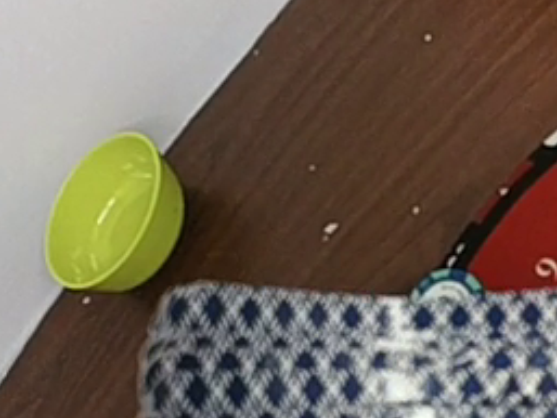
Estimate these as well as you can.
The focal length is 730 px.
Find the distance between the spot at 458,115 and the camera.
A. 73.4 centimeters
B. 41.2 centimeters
B
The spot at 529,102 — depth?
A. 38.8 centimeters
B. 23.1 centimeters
A
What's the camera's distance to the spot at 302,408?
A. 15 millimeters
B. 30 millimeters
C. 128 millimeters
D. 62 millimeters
D
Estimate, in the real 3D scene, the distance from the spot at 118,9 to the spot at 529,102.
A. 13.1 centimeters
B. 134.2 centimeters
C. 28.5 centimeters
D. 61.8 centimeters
C
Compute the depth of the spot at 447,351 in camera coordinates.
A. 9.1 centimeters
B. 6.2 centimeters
B
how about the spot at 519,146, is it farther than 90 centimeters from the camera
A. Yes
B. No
B
